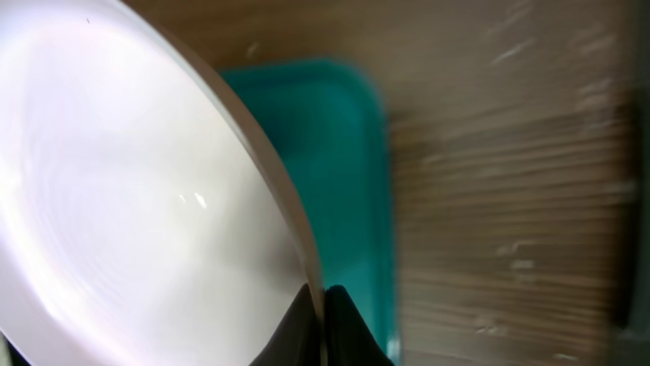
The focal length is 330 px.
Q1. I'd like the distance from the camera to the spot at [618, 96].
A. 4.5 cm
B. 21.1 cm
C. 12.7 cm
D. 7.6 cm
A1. B.

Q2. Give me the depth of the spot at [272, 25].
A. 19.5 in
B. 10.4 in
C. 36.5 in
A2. B.

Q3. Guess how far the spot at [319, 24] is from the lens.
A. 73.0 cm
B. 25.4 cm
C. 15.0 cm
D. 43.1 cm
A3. B.

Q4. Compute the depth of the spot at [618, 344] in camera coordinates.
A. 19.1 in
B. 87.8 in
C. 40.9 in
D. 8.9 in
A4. D.

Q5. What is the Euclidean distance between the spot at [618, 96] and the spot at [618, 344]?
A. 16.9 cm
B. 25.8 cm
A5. A.

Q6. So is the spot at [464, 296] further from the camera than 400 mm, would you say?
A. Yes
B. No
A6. B.

